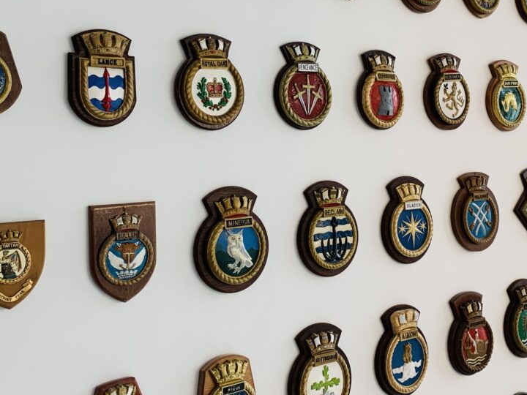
[request] length the naval badge at (x=230, y=241) please
I need it in m.
[reply] Around 0.19 metres, longest side.
[request] How wide does the naval badge at (x=230, y=241) measure, in m?
[reply] My estimate is 0.13 metres.
[request] So how long's the shield-shaped badge at (x=101, y=77), in m?
[reply] About 0.16 metres, I think.
